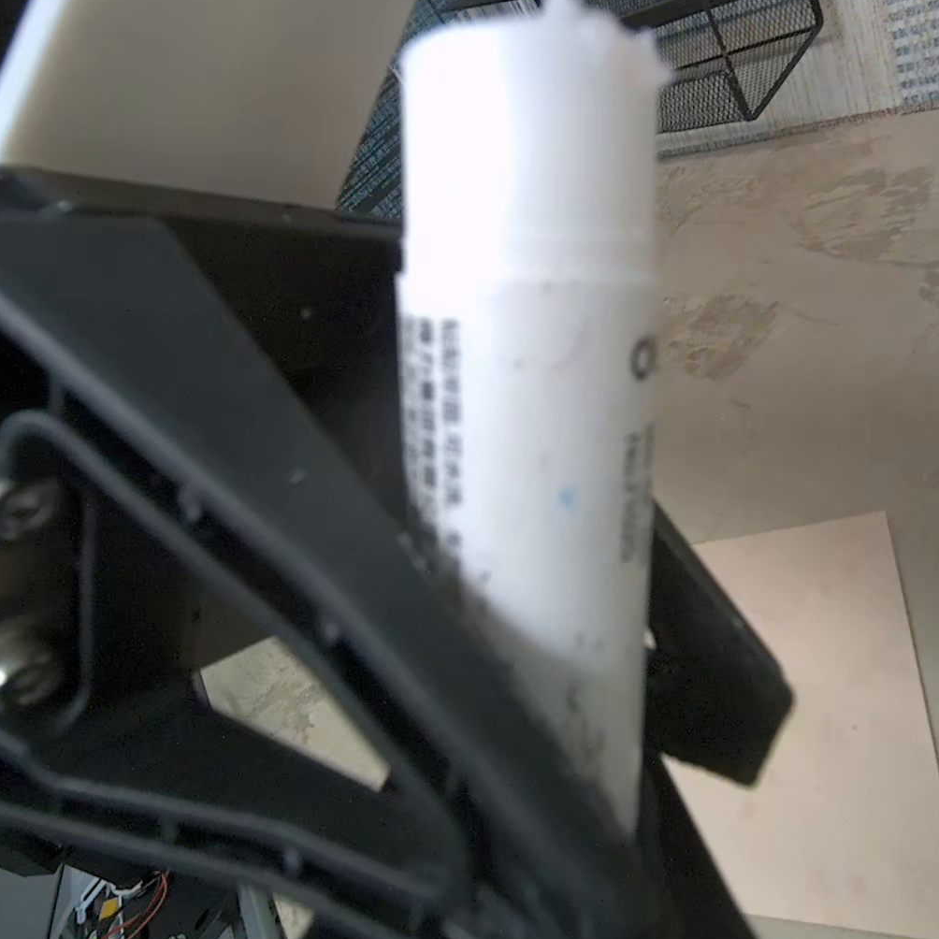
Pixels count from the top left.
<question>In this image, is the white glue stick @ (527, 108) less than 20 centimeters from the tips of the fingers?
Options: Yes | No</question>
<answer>Yes</answer>
